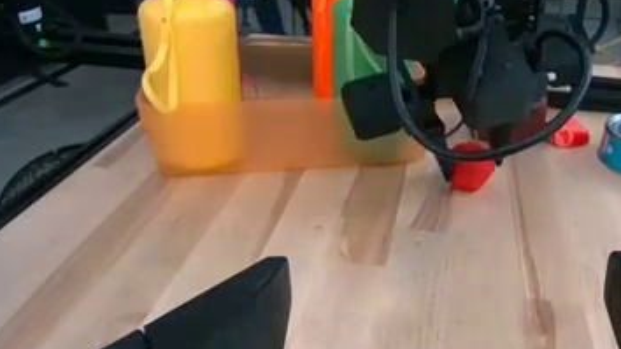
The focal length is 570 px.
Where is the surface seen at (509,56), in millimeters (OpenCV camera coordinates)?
(130, -77, 358)

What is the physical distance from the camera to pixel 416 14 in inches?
12.36

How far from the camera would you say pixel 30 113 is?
9.473 ft

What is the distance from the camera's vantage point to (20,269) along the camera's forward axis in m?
0.402

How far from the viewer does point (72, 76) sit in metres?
3.346

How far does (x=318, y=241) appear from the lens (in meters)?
0.418

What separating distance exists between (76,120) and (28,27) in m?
2.156

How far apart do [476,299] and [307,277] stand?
111 millimetres

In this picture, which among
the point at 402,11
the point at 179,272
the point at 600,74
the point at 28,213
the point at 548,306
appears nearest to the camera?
the point at 402,11

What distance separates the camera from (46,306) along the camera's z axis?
0.368 metres

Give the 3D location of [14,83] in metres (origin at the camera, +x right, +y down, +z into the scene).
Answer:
(-1.470, -0.460, 3.180)

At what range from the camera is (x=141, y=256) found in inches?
16.10

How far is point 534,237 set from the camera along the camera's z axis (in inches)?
16.22

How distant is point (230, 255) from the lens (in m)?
0.407

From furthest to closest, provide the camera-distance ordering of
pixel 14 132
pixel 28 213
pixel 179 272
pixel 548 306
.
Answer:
pixel 14 132 → pixel 28 213 → pixel 179 272 → pixel 548 306

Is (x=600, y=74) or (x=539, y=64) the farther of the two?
(x=600, y=74)

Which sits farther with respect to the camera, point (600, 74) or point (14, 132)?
point (14, 132)

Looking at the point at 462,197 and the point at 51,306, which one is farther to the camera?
the point at 462,197

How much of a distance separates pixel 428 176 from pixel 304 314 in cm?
20.1

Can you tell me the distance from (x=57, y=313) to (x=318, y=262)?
0.159m

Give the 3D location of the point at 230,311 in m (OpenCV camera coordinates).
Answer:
(-0.011, 0.019, 0.083)

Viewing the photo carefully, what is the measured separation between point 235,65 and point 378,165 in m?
0.150

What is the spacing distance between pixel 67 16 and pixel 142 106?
401 millimetres
